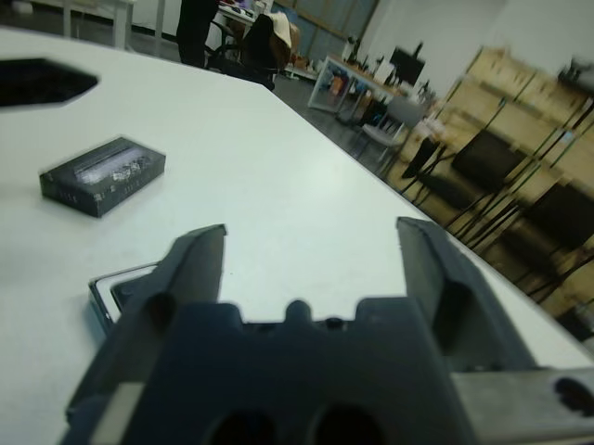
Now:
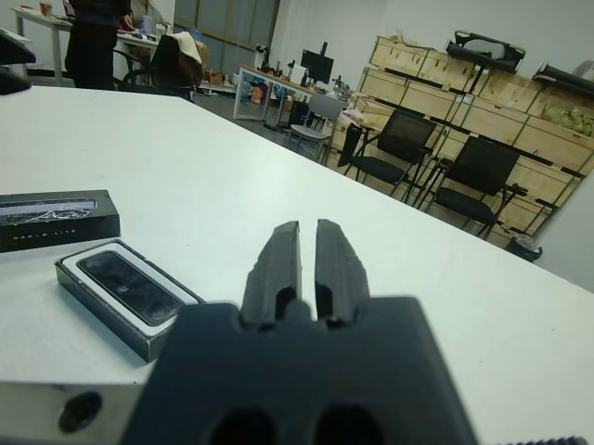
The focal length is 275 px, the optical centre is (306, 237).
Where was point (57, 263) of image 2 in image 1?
[90, 285]
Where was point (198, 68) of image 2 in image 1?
[286, 52]
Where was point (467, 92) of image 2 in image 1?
[570, 127]
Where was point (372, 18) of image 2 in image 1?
[480, 25]
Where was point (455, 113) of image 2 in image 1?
[550, 148]
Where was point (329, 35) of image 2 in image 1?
[425, 34]
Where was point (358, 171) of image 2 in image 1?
[422, 188]
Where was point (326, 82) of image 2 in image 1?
[412, 84]
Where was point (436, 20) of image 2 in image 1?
[552, 42]
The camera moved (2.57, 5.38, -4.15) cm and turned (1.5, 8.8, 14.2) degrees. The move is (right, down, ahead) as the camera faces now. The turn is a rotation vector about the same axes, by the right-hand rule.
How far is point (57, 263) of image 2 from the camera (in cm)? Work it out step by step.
Same point in image 1: (90, 285)
Lens distortion: small
Without the rotation = (90, 285) rotated by (-1.5, -8.8, -14.2) degrees = (33, 365)
Shift in y = 365 - 263 = 102 px
Pixels from centre = 365 - 237 = 128 px
Depth = (focal length * move down - pixels from centre * move ahead) / shift = (275 * 5.38 - 128 * (-4.15)) / 102 = (1479.5 - (-531.2)) / 102 = 2010.7 / 102 = 19.7 cm
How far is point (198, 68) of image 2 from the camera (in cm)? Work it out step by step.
Same point in image 1: (286, 52)
Lens distortion: small
Without the rotation = (286, 52) rotated by (-1.5, -8.8, -14.2) degrees = (199, 72)
Shift in y = 72 - 68 = 4 px, too small to triangulate
Estimated depth: about 222.7 cm
